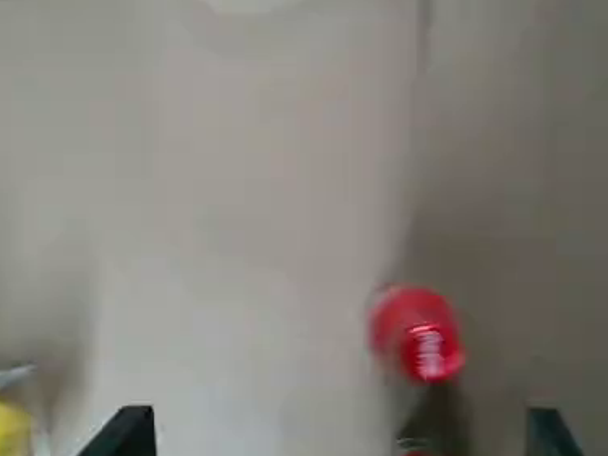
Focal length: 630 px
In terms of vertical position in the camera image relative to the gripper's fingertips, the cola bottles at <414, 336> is further up.
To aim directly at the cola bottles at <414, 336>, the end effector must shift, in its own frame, down.
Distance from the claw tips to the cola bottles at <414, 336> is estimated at 5.2 in.
